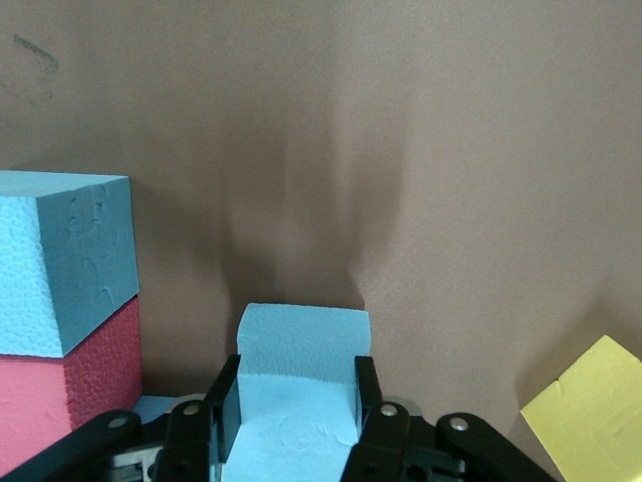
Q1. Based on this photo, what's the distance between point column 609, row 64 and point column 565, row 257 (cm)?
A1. 8.6

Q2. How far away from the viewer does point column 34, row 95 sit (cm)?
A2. 17.1

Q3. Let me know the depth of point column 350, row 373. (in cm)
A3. 14.6

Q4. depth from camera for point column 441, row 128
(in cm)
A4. 17.3

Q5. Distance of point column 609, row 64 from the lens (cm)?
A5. 16.4

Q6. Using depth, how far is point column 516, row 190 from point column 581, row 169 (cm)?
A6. 3.0

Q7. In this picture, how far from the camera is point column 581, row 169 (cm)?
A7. 17.7

